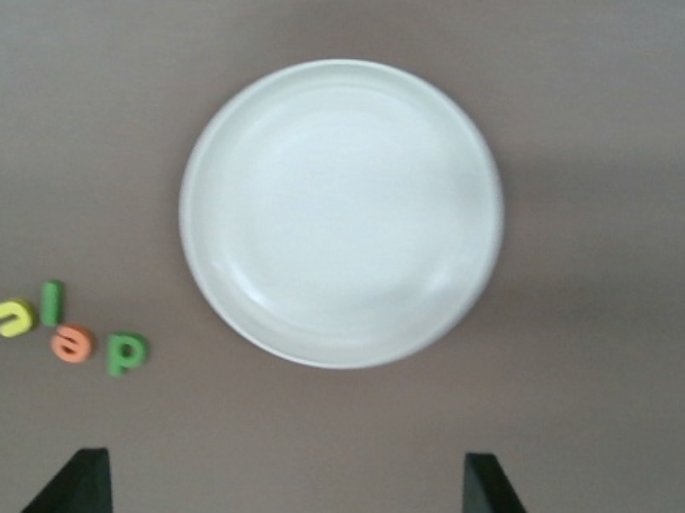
Would the jaws have to travel up or down in the wrist-cam image to be aimed directly at the beige plate near x=343, y=215?
Answer: up
How far left/right must the TCP travel to sit in line with the beige plate near x=343, y=215?
Answer: right 0.8 inches
Would the gripper still be short of the beige plate near x=343, y=215 after advancing 8 inches in the direction it points? (yes/no)
Answer: yes
